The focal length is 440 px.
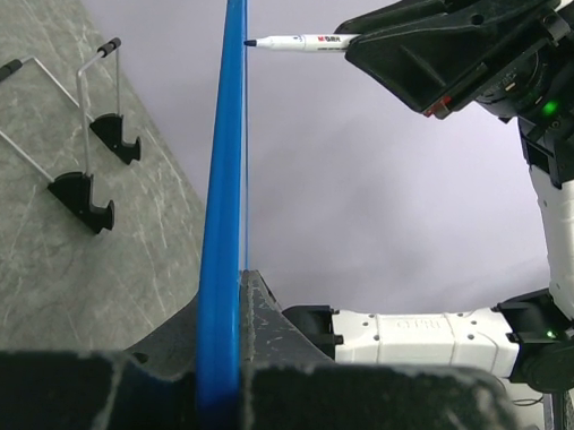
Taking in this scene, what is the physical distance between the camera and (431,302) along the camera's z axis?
2.609 ft

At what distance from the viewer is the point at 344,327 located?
1.629ft

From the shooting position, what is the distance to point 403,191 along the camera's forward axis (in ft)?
2.47

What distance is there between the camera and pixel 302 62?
722mm

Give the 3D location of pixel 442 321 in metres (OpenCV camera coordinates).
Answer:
(0.170, 0.118, 0.495)

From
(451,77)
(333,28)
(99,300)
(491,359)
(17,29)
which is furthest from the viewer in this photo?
(333,28)

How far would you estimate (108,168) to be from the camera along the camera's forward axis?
0.54 m

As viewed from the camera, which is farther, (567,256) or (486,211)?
(486,211)

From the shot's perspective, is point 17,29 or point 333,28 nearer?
point 17,29

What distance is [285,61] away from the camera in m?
0.72

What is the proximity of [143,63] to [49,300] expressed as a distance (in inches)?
20.08

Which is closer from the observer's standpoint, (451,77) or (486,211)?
(451,77)

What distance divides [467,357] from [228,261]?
1.566 feet

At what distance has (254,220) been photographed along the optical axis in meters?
0.79

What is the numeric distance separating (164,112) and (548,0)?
61.3 cm

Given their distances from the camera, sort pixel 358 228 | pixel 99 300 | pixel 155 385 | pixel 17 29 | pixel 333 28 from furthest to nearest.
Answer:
pixel 358 228 → pixel 333 28 → pixel 17 29 → pixel 99 300 → pixel 155 385

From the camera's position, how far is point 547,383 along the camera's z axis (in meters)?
0.47

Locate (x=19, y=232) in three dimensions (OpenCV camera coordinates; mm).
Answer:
(-230, 15, 364)

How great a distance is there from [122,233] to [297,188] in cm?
34.4

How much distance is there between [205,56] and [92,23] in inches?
7.40

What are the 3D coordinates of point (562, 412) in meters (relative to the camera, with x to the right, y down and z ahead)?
(0.365, 0.263, 0.602)

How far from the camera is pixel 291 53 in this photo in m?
0.72

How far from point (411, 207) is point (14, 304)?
60.7 cm
